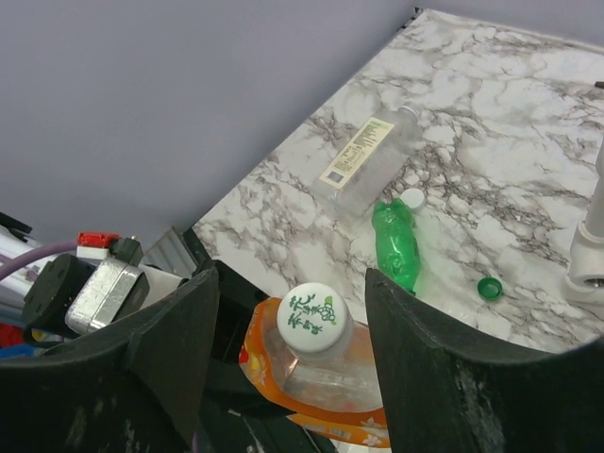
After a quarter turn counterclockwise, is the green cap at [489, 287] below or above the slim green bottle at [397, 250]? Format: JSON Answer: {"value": "above"}
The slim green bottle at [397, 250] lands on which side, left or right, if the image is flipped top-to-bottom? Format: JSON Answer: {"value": "right"}
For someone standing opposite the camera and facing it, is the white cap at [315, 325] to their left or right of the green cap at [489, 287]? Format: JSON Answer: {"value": "right"}
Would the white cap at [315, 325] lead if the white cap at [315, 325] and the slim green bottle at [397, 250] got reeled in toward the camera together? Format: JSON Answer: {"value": "yes"}
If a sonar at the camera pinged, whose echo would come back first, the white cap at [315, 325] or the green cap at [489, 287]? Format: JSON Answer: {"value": "the white cap"}
